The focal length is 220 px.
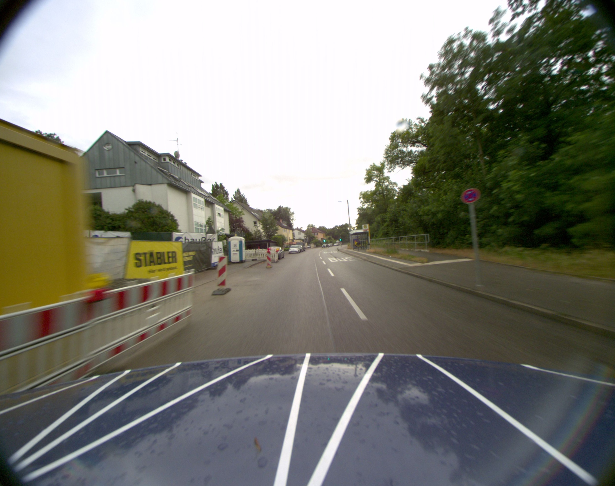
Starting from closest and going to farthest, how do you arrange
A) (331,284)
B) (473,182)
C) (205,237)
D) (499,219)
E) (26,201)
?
(26,201)
(331,284)
(499,219)
(473,182)
(205,237)

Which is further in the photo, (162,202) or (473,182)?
(162,202)

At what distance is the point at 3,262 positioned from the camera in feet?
6.94

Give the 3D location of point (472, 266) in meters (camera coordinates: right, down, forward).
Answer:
(7.45, 0.96, 9.78)

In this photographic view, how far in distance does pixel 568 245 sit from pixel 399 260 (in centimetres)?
763

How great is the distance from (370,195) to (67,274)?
4801 cm

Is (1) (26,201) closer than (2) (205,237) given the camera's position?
Yes

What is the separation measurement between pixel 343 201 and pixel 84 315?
3920 cm

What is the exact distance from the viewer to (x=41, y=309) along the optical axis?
239 centimetres

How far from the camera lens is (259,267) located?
16.8m

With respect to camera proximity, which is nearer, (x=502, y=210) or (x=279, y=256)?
(x=502, y=210)

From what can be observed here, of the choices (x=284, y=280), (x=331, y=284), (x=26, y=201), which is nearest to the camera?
(x=26, y=201)

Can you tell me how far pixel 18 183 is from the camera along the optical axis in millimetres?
2279

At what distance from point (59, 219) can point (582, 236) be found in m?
13.9

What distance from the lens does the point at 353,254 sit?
23778mm

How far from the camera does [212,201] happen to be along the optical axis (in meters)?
30.4

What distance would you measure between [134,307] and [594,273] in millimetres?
11259

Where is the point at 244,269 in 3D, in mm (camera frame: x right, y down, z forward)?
(-4573, 1693, 15352)

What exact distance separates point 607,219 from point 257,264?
60.4 feet

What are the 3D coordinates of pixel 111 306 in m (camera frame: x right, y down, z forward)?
(-2.60, 0.80, 2.84)

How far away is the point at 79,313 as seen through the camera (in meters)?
2.34

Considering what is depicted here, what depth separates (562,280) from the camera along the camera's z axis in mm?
6374

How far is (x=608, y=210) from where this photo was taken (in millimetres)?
6904
